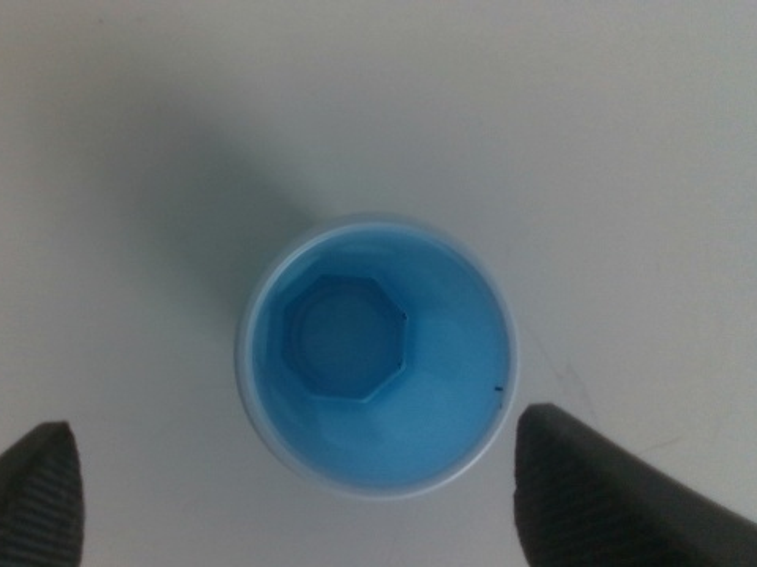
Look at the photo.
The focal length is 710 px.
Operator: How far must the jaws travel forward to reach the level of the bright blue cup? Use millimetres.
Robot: 131
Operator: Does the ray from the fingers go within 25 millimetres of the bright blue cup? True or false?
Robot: False
